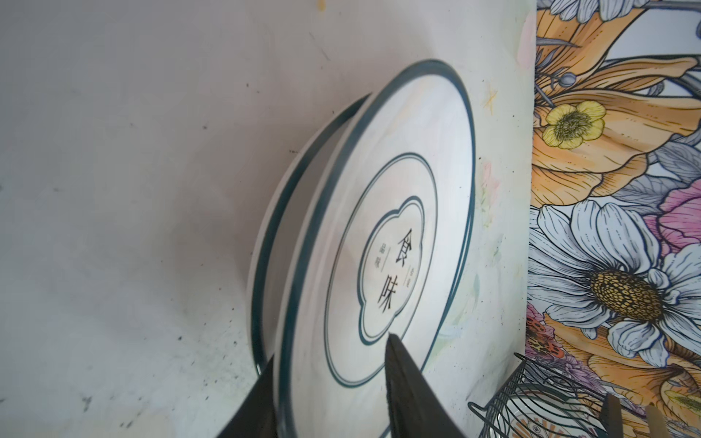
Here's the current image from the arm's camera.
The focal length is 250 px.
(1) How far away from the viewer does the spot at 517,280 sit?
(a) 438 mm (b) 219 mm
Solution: a
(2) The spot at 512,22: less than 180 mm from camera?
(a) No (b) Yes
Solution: a
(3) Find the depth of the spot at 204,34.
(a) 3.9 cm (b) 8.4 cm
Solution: b
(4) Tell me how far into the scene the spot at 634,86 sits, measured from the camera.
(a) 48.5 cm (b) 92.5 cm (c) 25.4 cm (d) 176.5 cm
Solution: c
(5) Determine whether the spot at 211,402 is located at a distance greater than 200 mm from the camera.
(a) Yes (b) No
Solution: b
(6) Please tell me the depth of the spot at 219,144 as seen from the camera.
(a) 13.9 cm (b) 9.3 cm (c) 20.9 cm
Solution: b
